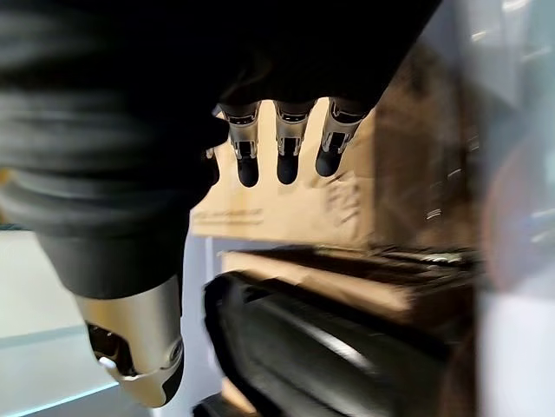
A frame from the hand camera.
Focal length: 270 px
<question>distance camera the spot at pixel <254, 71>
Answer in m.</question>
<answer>0.061 m.</answer>
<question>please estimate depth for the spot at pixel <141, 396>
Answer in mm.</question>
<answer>92 mm.</answer>
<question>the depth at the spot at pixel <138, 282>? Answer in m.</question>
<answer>0.067 m.</answer>
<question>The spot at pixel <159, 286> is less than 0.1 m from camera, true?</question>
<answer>Yep.</answer>
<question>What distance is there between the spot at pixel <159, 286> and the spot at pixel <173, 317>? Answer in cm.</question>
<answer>1.5 cm.</answer>
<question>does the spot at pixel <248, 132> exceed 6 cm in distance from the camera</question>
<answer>Yep.</answer>
